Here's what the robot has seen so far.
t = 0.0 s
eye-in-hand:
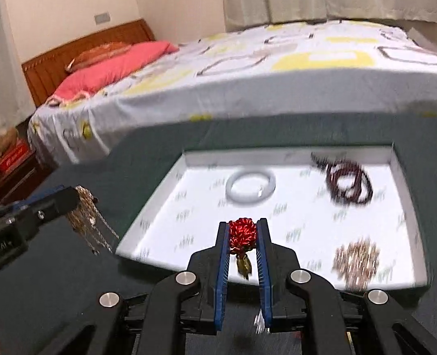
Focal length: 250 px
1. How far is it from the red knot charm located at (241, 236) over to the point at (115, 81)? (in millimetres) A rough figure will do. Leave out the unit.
1367
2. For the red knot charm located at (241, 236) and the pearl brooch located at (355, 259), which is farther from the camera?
pearl brooch
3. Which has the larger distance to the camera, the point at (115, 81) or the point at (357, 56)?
point at (115, 81)
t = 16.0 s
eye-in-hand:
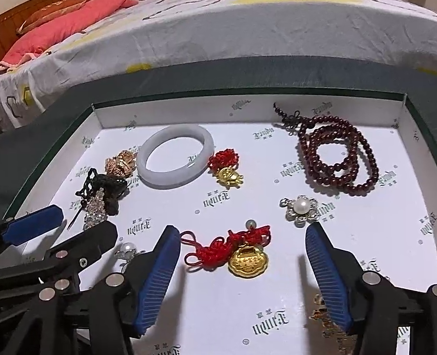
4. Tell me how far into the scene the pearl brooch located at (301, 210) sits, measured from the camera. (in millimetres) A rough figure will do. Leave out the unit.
148
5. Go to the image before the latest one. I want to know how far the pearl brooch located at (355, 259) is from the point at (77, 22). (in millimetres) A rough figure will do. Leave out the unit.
2170
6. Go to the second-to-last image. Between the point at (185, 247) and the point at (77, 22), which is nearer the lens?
point at (185, 247)
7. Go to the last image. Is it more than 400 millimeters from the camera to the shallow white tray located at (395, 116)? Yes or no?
no
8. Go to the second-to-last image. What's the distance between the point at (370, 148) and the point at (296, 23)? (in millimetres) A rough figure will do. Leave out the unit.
1687
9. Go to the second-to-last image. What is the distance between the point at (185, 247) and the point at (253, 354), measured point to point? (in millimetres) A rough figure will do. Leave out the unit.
150
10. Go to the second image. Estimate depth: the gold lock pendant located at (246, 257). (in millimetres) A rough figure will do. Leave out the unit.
136
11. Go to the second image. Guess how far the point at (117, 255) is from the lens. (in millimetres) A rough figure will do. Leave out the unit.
157
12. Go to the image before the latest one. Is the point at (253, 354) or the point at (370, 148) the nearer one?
point at (253, 354)
